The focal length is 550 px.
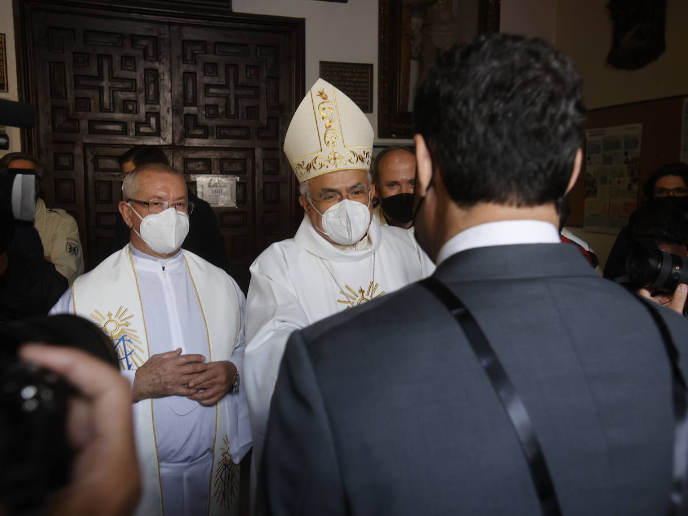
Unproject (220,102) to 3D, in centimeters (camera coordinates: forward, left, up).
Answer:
(441, 100, 125)

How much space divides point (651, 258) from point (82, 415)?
173 cm

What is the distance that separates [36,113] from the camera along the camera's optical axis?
3.99m

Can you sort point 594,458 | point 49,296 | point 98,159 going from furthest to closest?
point 98,159 → point 49,296 → point 594,458

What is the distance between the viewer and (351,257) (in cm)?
206

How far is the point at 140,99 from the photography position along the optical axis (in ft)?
13.9

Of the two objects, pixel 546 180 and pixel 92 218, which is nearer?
pixel 546 180

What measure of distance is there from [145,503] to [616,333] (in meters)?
1.74

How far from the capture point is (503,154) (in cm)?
76

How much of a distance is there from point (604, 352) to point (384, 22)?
437cm

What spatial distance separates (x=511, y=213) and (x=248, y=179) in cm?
394

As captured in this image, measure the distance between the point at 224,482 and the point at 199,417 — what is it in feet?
0.97

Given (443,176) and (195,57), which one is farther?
(195,57)

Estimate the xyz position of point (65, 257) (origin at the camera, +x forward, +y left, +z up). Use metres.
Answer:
(3.42, 1.74, 0.00)

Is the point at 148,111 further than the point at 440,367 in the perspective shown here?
Yes

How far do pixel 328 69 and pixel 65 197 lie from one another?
229 centimetres

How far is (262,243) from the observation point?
460 centimetres

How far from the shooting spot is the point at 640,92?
13.2 ft

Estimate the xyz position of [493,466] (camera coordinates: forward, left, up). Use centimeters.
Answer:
(70, -19, -27)

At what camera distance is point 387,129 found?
467cm

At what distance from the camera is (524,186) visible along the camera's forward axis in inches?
30.6

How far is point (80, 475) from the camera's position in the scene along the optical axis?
14.5 inches

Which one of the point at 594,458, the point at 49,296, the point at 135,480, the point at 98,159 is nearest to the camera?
the point at 135,480
